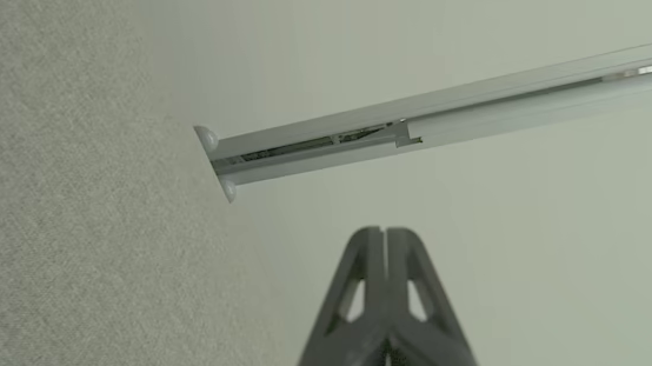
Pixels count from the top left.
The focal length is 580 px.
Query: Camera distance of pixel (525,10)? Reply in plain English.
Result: Looking through the camera, pixel (525,10) is about 663 mm away.
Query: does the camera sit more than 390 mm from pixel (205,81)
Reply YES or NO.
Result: YES.
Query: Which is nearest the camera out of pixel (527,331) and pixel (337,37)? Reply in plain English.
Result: Of pixel (527,331) and pixel (337,37), the camera is closer to pixel (337,37).
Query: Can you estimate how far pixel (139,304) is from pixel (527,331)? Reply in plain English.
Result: Pixel (527,331) and pixel (139,304) are 756 mm apart.
